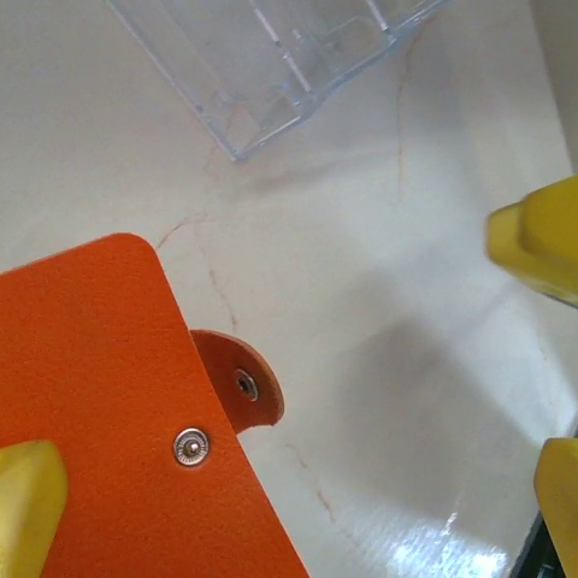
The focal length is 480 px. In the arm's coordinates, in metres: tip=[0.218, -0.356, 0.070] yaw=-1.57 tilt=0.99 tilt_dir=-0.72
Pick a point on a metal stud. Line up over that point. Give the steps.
Metal stud: at (190, 448)
Going straight down, the gripper lands at: (234, 456)
Offset right in the image ~ -0.010 m
Offset up in the image ~ 0.002 m
Image right, in the arm's axes = (cos(yaw), sin(yaw)) = (cos(-1.57), sin(-1.57)) = (0.001, -1.000)
Image up, in the arm's axes = (-sin(yaw), cos(yaw)) = (1.000, 0.001)
Move = offset right * image right + offset up * image up = -0.010 * (0.001, -1.000) + 0.002 * (1.000, 0.001) = (0.002, 0.010) m
New position = tip + move = (0.218, -0.356) + (0.002, 0.010) = (0.220, -0.346) m
Distance to move = sqrt(0.002**2 + 0.010**2) = 0.010 m
Already lined up (within 0.02 m)? 0.010 < 0.02, so yes
